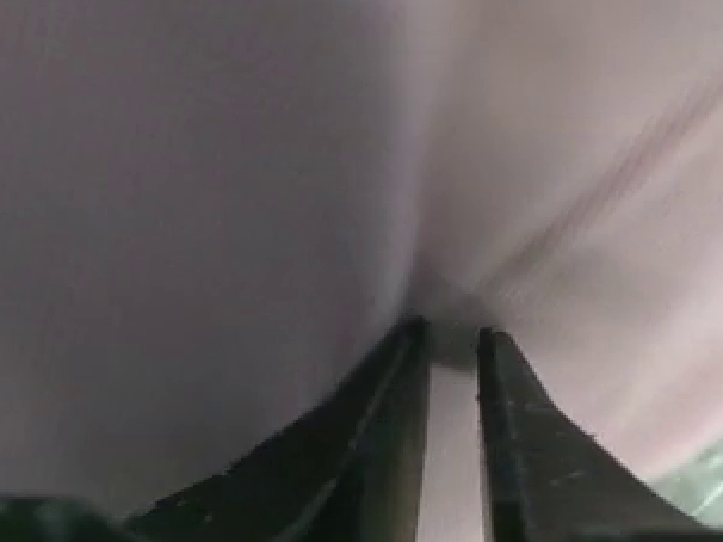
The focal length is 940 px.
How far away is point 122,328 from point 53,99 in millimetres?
32

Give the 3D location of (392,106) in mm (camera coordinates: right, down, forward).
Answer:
(4, -19, 110)

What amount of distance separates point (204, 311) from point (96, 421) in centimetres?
2.0

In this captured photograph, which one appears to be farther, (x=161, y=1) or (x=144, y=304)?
(x=144, y=304)

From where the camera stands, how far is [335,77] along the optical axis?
10.4cm

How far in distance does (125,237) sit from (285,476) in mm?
35

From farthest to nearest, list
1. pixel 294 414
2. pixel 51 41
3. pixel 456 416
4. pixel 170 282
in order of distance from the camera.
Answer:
pixel 456 416
pixel 294 414
pixel 170 282
pixel 51 41

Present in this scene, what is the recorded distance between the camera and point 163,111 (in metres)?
0.100

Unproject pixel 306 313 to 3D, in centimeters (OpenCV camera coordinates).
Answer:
(-0.7, 0.6, 12.5)

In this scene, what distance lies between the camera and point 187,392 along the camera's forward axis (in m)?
0.126

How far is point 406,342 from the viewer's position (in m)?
0.133

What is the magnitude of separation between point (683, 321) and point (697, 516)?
0.533 ft

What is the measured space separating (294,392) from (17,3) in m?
0.065

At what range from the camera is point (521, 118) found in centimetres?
12.4

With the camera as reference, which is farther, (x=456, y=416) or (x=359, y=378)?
(x=456, y=416)

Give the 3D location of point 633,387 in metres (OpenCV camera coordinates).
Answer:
(0.055, 0.024, 0.184)

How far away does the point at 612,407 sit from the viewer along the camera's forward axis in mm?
185

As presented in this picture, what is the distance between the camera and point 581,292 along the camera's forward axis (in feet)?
0.507

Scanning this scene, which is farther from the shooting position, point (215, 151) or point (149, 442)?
point (149, 442)

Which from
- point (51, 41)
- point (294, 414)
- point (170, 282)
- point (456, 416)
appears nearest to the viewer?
point (51, 41)

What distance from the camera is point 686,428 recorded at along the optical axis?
0.686ft

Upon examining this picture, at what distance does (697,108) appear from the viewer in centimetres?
13.7
